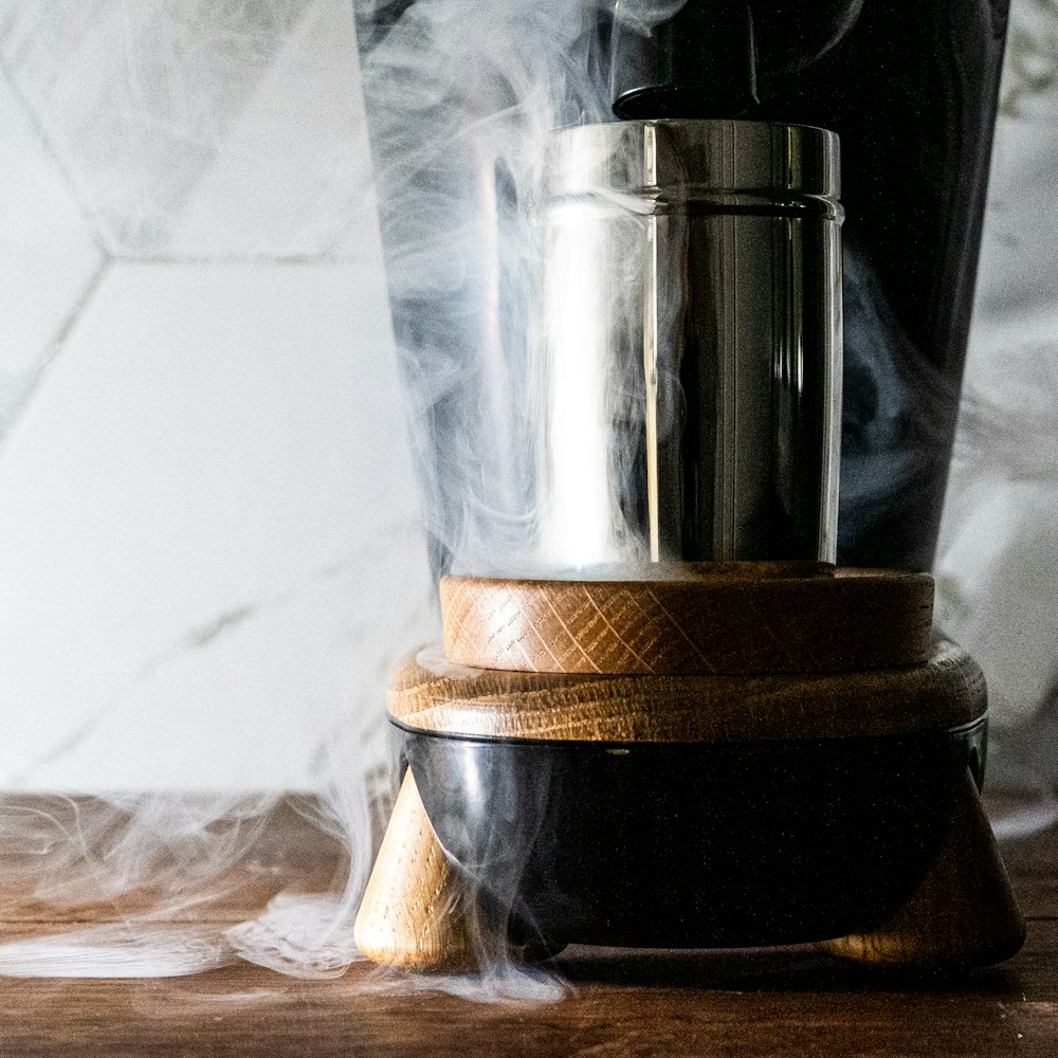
Quick one: depth of the conical wooden foot at (950,905) (inches)? Tell me briefly.
Answer: I'd say 15.2 in.
Find out if the stainless steel container is farther than 8 in from the camera
Return a boolean.
Answer: true
Work out which of the point at (698,423) and the point at (838,71) is closer to the camera. Tell me briefly.
Answer: Pretty sure it's the point at (698,423).
What is the distance between the conical wooden foot at (950,905) and the stainless steel container at (691,343), measured point to point (inches)? Tell me briefly.
Answer: Estimated: 4.8 in.
How far is the round wooden disc at (686,703) from me, looking through this camera (inches)? Tell me briefly.
Answer: Close to 14.5 in.
What's the spatial distance between the round wooden disc at (686,703) and the point at (700,505) (inches)? Tell me briefly.
Answer: It's about 2.0 in.
